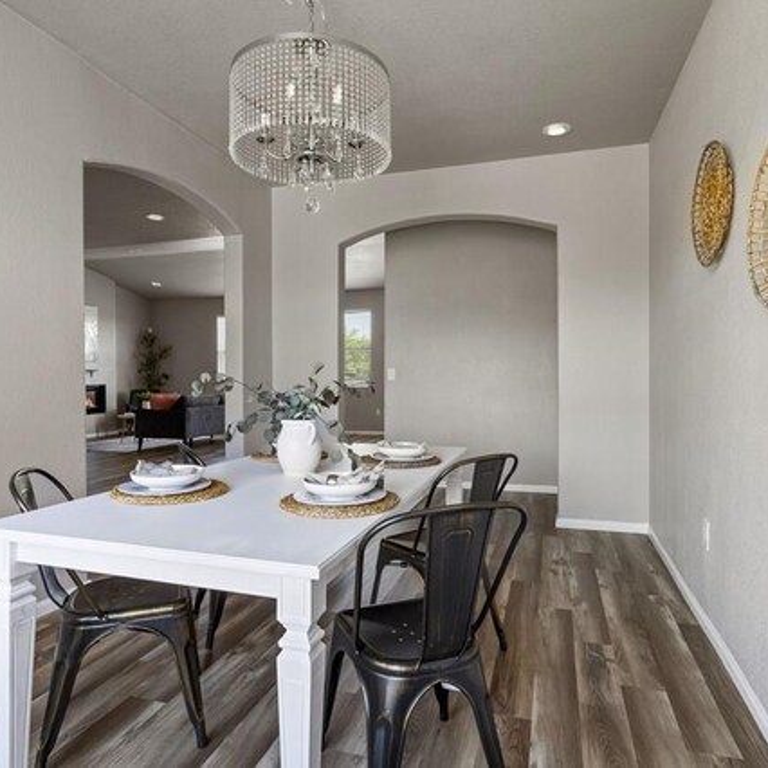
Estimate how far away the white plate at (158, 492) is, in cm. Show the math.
Edge pixels: (115, 490), (209, 486)
True size ~ 28.4 cm
Size in the image = sqrt((209 - 115)**2 + (490 - 486)**2) = 94 px
Focal length ~ 590 px
Depth = focal length * true size / size in the image = 590 * 28.4 / 94 = 178.3 cm
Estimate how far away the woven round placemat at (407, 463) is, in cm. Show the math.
Edge pixels: (364, 463), (442, 460)
True size ~ 31.5 cm
Size in the image = sqrt((442 - 364)**2 + (463 - 460)**2) = 78 px
Depth = focal length * true size / size in the image = 590 * 31.5 / 78 = 238.3 cm
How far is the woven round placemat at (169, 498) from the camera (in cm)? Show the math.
Edge pixels: (110, 496), (230, 490)
True size ~ 35.4 cm
Size in the image = sqrt((230 - 110)**2 + (496 - 490)**2) = 120 px
Depth = focal length * true size / size in the image = 590 * 35.4 / 120 = 174.1 cm
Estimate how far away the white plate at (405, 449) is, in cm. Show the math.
Edge pixels: (377, 449), (427, 450)
True size ~ 21.2 cm
Size in the image = sqrt((427 - 377)**2 + (450 - 449)**2) = 50 px
Depth = focal length * true size / size in the image = 590 * 21.2 / 50 = 250.2 cm
